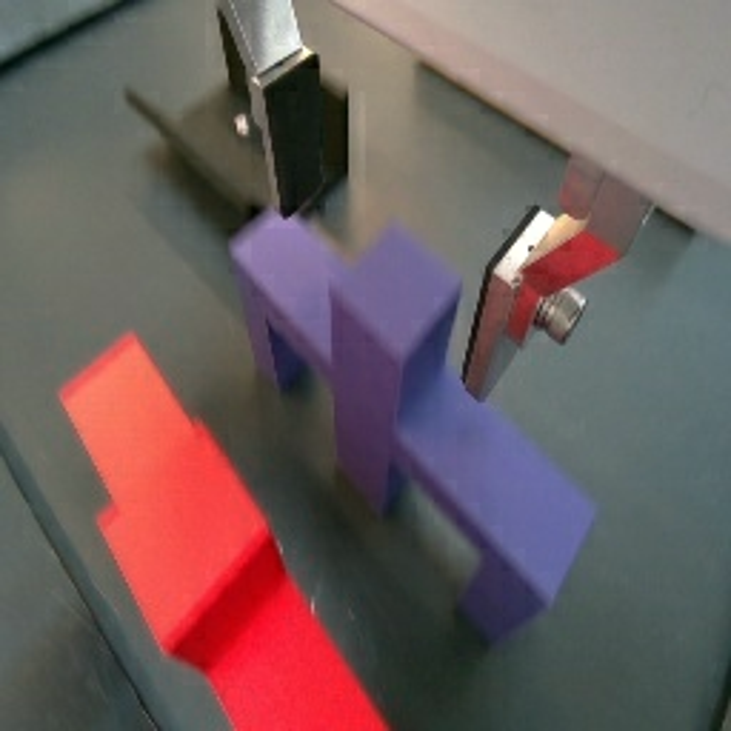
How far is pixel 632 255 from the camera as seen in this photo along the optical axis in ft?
0.918

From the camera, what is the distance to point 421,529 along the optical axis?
0.682 feet

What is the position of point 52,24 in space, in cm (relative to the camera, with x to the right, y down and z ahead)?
(-25.3, -21.3, 36.7)

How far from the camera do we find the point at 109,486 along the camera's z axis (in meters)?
0.145

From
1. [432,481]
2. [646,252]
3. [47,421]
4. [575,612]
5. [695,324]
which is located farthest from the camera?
[646,252]

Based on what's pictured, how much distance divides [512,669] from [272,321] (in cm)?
14.9

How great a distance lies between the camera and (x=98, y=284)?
26.6 cm

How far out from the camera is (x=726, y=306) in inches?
10.38

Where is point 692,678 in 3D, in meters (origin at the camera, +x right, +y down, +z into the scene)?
(0.139, 0.097, 0.183)

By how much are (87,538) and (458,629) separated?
17.1 cm

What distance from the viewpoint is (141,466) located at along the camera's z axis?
0.147 m

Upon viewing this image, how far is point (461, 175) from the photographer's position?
12.18 inches

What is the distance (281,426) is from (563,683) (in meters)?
0.152

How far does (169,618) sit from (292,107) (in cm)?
11.0

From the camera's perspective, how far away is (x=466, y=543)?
205mm

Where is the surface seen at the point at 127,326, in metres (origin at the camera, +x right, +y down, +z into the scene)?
(-0.132, -0.016, 0.254)

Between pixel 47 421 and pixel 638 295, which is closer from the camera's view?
pixel 47 421

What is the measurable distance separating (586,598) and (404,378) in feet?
0.426

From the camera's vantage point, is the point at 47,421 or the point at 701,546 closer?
the point at 701,546

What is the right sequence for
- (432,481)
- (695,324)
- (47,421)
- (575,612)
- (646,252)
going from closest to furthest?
(432,481) → (575,612) → (47,421) → (695,324) → (646,252)

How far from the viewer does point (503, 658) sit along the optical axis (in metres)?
0.186

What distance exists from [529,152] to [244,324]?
223 mm

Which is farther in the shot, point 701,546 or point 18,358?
point 18,358
